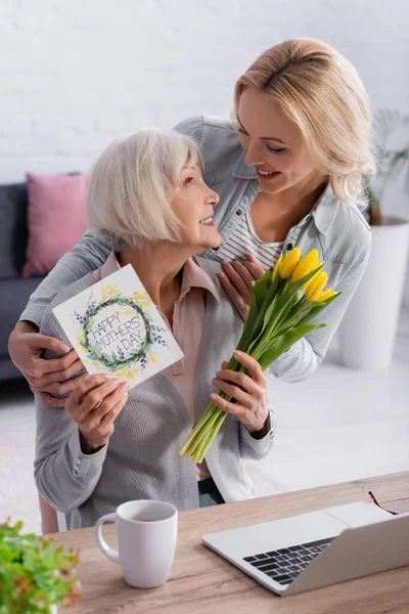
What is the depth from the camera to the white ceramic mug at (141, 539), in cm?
109.4
